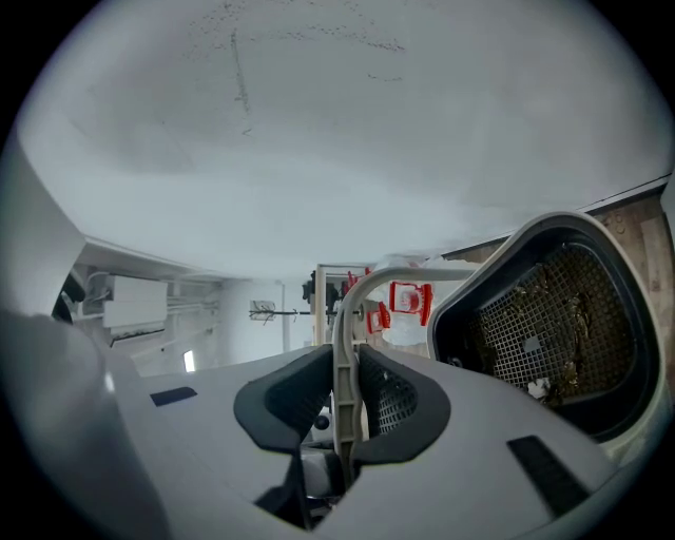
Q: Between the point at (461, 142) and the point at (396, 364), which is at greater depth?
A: point at (461, 142)
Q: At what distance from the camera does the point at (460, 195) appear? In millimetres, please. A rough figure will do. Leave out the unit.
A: 277
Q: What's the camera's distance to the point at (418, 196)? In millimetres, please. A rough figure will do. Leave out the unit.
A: 307
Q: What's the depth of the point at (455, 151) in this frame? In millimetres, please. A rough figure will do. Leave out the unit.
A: 171
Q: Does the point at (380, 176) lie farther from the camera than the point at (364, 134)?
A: yes
